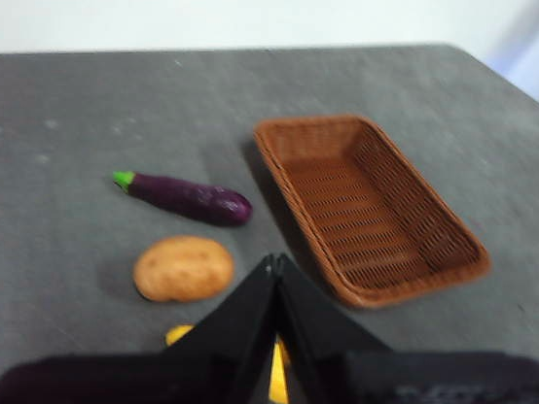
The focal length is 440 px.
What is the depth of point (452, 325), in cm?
48.8
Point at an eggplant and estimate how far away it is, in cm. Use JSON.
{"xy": [208, 203], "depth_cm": 49.8}
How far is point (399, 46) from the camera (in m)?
1.059
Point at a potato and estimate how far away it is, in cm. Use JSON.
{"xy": [183, 268], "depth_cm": 40.4}
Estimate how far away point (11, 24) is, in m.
0.660
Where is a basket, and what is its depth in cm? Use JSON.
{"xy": [388, 244], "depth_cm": 54.9}
